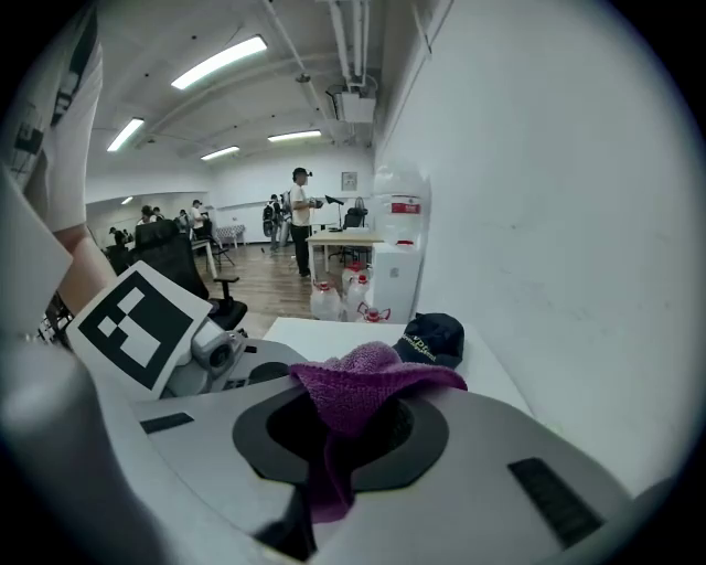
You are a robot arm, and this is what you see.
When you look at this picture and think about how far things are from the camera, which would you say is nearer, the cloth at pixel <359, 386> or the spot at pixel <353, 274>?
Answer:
Looks like the cloth at pixel <359, 386>.
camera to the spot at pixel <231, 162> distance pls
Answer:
It's 13.3 feet away.
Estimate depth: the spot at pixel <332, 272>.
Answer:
The depth is 9.9 feet.
